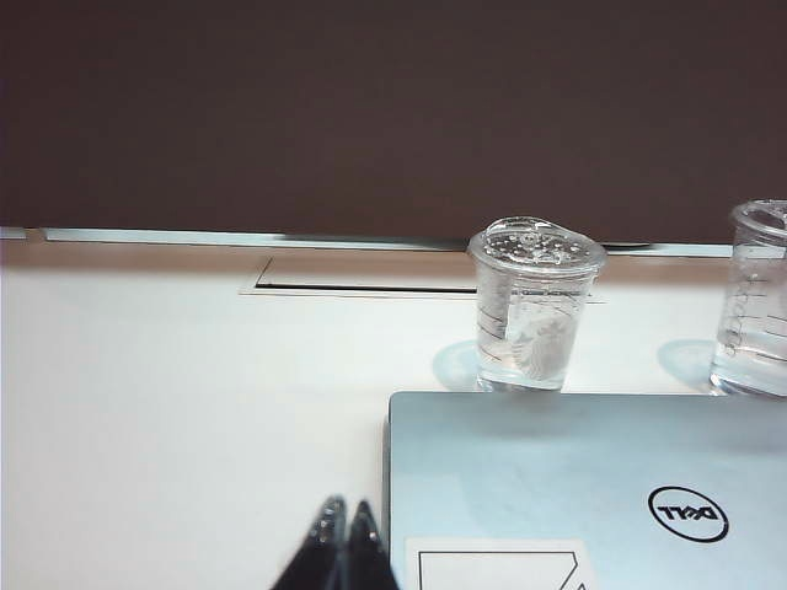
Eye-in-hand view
In gripper coordinates, the offset from the fingertips to the white sticker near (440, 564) is 2.6 centimeters right, 16.7 centimeters down and 11.1 centimeters forward.
In the photo, the laptop is found to the right of the gripper.
The z-distance from the camera to the laptop is 32.5 centimeters.
